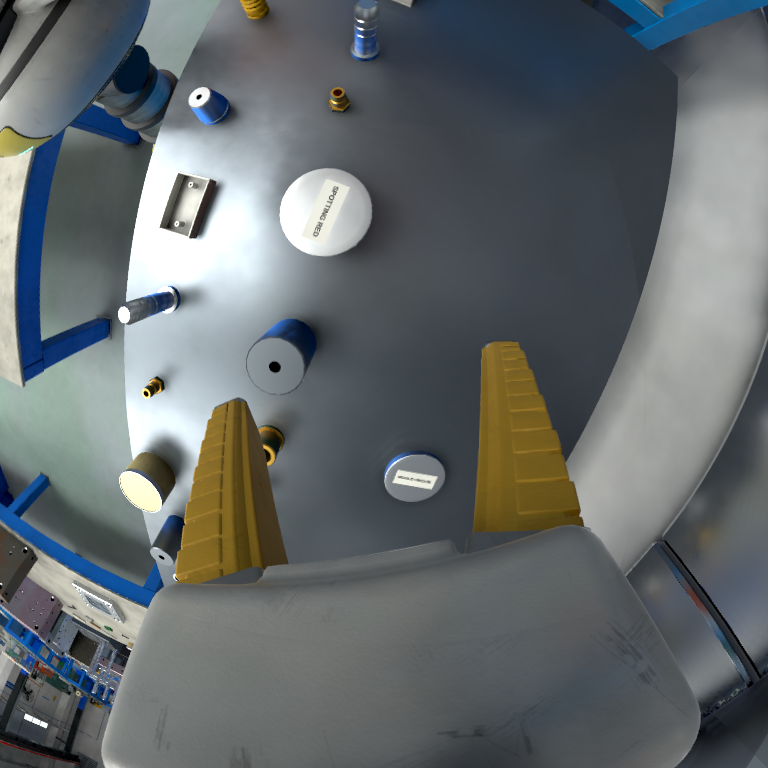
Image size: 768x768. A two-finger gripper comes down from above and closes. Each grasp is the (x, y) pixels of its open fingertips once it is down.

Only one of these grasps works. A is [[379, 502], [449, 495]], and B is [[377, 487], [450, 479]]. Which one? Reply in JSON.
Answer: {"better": "B", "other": "slips"}

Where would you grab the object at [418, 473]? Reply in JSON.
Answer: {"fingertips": [[377, 483], [450, 466]]}

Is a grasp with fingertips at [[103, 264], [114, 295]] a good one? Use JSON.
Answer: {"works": false, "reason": "misses"}

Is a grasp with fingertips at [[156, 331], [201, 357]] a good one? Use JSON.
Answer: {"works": false, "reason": "misses"}

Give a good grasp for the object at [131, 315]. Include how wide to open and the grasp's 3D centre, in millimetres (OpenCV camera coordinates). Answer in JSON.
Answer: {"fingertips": [[141, 276], [151, 336]], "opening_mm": 56, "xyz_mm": [-215, -70, 240]}

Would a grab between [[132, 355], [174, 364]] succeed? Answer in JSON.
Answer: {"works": false, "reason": "misses"}

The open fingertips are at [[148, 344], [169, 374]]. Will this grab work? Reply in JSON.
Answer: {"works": false, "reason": "misses"}

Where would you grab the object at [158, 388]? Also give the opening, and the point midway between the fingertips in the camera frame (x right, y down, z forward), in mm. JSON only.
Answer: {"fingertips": [[139, 392], [175, 376]], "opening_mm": 62, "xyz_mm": [-257, 1, 314]}

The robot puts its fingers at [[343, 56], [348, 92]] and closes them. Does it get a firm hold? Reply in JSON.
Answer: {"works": false, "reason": "finger_hits_object"}

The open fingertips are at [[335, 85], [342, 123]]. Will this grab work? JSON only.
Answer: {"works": true}

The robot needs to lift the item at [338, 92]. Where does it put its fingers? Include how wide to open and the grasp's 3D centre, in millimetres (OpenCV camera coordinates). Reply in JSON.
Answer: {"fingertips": [[331, 119], [346, 89]], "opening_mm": 35, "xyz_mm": [-40, -253, 223]}

